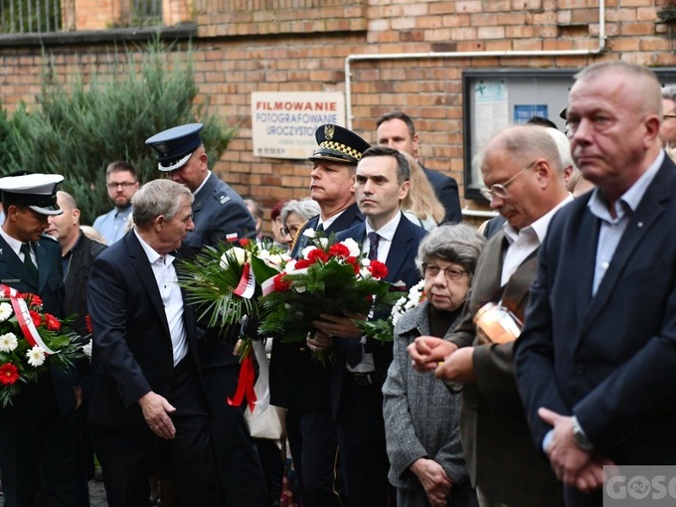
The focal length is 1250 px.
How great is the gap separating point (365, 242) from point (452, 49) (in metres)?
4.36

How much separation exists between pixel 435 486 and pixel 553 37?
17.1 ft

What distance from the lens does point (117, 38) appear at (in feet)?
45.0

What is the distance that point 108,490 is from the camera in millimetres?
6954

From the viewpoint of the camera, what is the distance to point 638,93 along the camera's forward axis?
3.55m

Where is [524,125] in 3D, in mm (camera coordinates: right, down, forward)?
(673, -461, 4494)

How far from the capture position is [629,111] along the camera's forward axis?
3549 millimetres

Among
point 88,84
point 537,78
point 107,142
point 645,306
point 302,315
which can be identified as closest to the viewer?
point 645,306

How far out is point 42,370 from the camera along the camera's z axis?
6915mm

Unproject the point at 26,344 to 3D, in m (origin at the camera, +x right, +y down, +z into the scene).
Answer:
(-1.72, 0.50, 6.88)

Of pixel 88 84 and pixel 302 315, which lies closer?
pixel 302 315

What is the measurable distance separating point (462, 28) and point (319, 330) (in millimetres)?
4792

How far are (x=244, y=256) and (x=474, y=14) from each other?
14.3 ft

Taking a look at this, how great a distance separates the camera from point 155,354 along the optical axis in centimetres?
681

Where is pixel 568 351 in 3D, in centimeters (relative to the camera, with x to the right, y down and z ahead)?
(67, 29, 365)

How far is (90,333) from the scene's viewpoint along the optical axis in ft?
25.0

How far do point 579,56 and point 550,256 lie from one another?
19.2 feet

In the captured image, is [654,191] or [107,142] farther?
[107,142]

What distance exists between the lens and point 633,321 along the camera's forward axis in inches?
137

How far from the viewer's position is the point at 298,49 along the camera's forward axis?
38.8 ft

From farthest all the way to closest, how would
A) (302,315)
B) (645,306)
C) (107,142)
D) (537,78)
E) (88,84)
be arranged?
(88,84)
(107,142)
(537,78)
(302,315)
(645,306)

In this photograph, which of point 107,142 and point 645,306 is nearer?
point 645,306

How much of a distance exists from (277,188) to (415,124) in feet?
6.41
